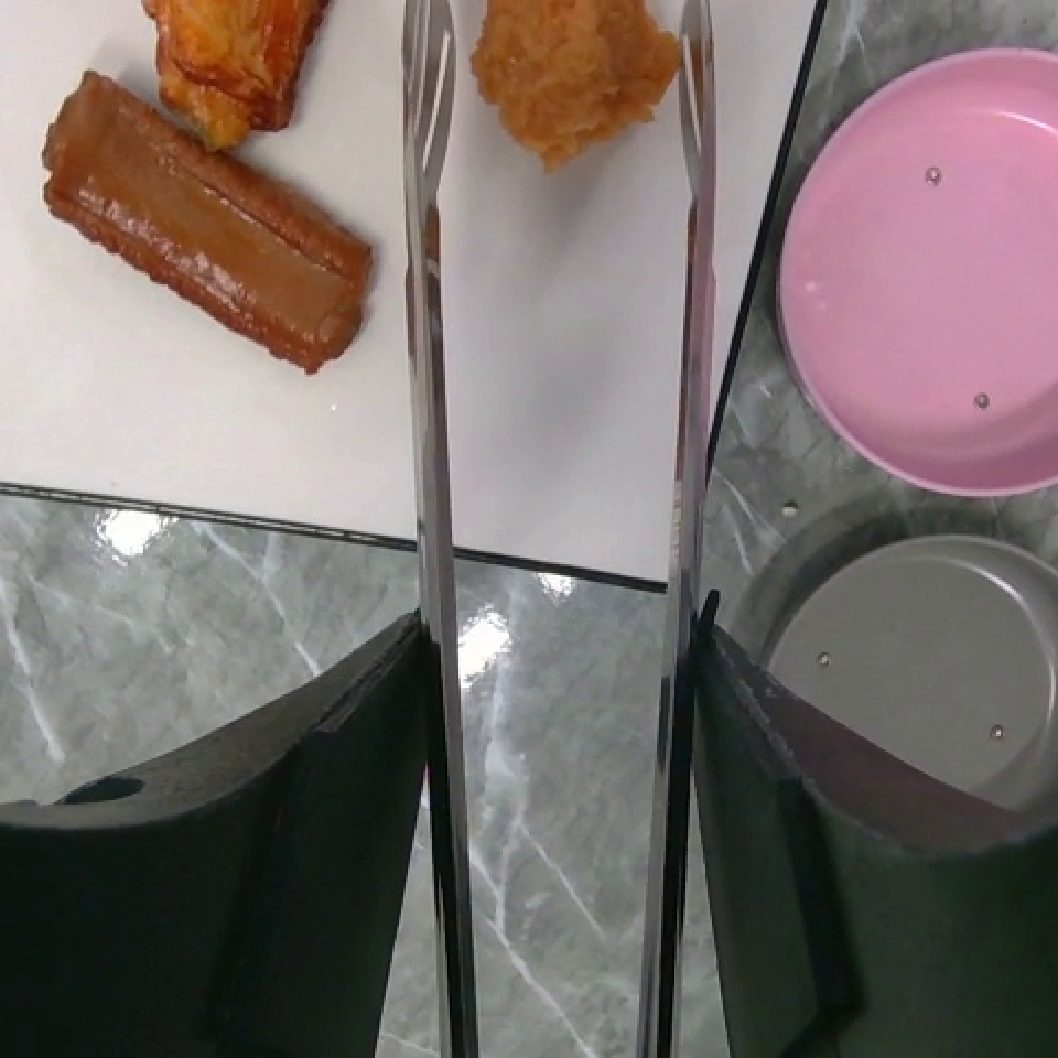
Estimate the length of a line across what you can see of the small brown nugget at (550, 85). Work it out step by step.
True size: about 4.3 cm
Endpoints: (477, 85), (671, 85)
Apparent size = 671 - 477 = 194 px
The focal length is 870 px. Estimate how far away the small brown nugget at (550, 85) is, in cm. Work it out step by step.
Distance = focal length * true size / apparent size = 870 * 4.3 / 194 = 19.3 cm
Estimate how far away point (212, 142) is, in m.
0.19
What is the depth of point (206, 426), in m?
0.22
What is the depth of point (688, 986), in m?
0.32
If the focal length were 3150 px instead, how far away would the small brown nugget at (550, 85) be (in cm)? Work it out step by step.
Distance = focal length * true size / apparent size = 3150 * 4.3 / 194 = 69.8 cm
